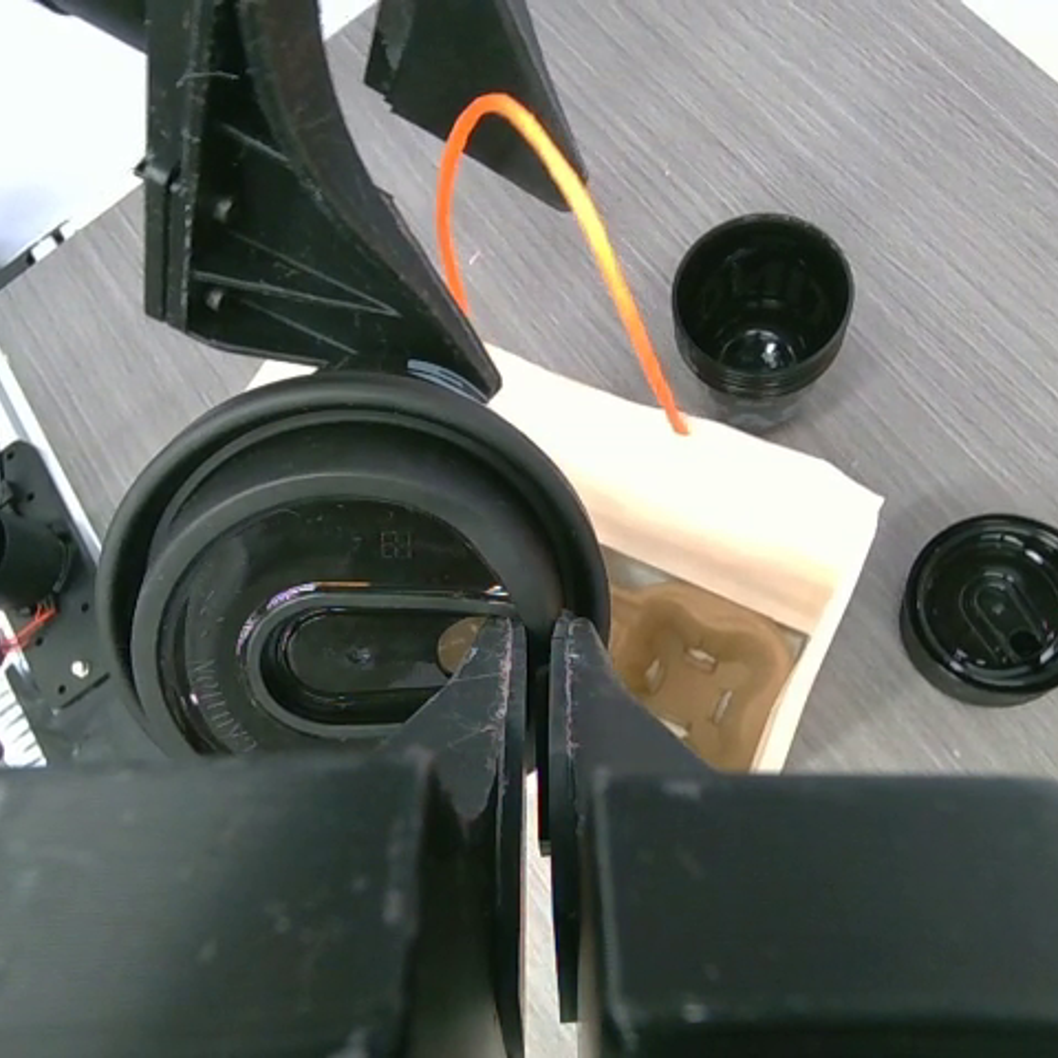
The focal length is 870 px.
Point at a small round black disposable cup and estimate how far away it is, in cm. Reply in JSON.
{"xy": [763, 287], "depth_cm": 48.4}
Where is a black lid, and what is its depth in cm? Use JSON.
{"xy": [1003, 622], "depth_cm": 42.9}
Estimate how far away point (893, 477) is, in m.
0.516
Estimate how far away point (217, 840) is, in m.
0.032
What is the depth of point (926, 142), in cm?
56.3
